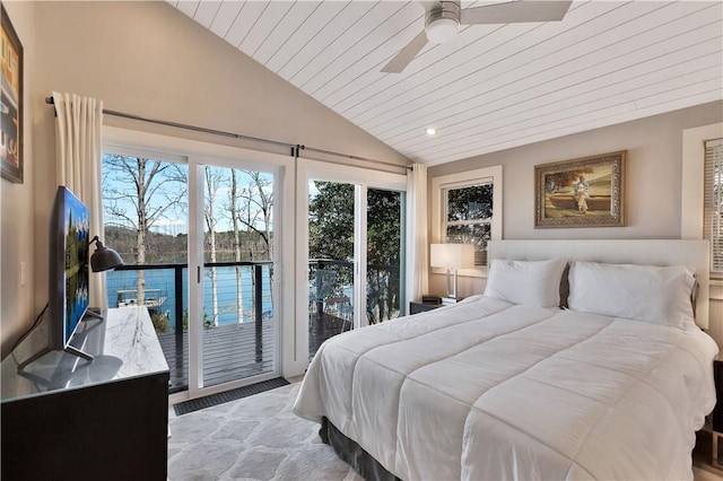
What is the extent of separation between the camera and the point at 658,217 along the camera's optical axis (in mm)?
2719

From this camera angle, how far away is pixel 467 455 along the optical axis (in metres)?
1.23

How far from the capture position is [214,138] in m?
2.92

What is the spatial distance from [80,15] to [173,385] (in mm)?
2864

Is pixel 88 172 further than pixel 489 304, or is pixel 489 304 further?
pixel 489 304

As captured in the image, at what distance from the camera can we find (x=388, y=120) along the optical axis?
11.6 feet

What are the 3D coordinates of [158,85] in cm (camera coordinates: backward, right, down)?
(-268, -158, -121)

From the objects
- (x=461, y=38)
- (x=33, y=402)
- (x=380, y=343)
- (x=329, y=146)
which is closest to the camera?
(x=33, y=402)

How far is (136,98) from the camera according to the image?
8.46 ft

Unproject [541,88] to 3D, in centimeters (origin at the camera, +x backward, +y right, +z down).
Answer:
(-264, 139, -117)

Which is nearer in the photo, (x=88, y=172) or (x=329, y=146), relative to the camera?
(x=88, y=172)

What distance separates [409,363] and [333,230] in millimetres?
2422

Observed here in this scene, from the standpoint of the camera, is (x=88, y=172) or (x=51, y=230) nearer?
(x=51, y=230)

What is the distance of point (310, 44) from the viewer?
2689 mm

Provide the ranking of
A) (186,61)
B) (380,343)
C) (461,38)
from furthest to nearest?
(186,61) > (461,38) > (380,343)

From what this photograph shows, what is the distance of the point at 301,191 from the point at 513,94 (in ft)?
6.70

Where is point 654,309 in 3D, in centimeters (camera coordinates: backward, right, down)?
(-234, 200, 47)

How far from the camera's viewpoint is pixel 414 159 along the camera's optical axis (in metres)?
4.32

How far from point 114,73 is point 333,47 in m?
1.62

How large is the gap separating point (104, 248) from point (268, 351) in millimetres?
1945

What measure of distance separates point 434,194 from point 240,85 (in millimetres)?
2566

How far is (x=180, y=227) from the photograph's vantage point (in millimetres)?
2873

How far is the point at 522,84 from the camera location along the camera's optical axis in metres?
2.63
